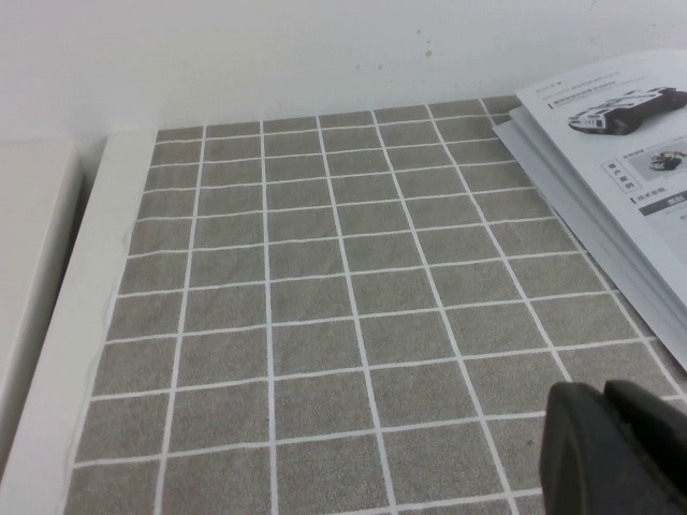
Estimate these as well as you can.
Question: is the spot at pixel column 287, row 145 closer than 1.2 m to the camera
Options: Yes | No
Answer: Yes

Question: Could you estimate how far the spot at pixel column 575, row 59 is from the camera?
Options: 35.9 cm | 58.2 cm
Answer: 58.2 cm

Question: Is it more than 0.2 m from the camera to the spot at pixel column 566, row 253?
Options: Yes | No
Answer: Yes

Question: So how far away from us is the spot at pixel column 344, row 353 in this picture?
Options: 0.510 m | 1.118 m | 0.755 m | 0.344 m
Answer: 0.344 m

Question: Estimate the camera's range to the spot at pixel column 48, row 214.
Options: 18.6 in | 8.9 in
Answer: 18.6 in

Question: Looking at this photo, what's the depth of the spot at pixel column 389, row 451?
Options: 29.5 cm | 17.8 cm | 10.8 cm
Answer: 29.5 cm

